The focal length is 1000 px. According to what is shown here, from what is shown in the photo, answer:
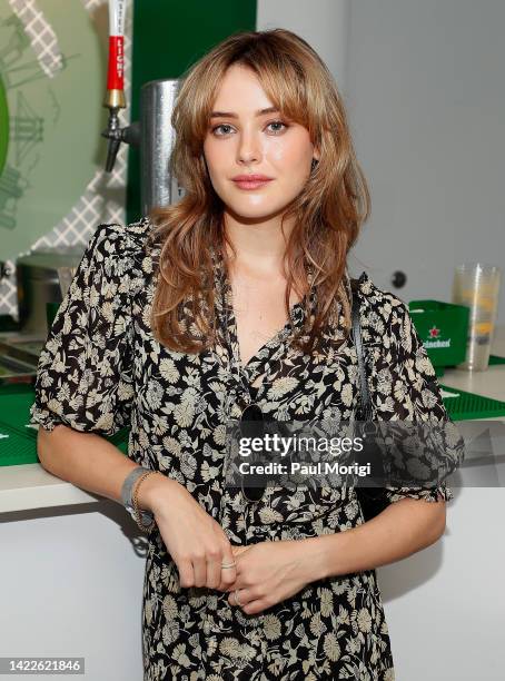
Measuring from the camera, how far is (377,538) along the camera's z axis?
1.34m

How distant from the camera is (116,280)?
1.31 m

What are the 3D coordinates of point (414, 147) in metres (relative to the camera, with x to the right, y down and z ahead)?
(0.63, -0.75, 3.87)

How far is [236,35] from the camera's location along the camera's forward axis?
52.4 inches

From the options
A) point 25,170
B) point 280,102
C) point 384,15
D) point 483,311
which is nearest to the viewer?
point 280,102

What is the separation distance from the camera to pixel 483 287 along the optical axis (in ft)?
7.27

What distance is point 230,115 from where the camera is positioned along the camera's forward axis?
129 cm

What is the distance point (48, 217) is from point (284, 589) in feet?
5.91

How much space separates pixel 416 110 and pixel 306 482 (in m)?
2.77

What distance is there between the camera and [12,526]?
143 cm

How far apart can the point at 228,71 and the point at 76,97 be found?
1.65 meters

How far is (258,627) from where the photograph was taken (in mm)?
1338

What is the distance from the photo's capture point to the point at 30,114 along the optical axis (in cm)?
278

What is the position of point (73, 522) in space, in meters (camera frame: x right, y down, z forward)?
(-0.26, 0.27, 1.48)

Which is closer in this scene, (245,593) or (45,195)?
(245,593)

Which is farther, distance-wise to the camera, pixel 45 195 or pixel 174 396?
pixel 45 195

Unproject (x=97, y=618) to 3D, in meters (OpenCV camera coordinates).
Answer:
(-0.23, 0.42, 1.51)

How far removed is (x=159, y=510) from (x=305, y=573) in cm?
21

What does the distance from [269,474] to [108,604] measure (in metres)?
0.38

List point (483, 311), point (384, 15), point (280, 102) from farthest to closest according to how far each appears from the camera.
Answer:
1. point (384, 15)
2. point (483, 311)
3. point (280, 102)

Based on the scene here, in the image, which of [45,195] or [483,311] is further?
[45,195]

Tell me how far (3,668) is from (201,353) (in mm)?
555

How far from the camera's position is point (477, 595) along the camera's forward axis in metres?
1.81
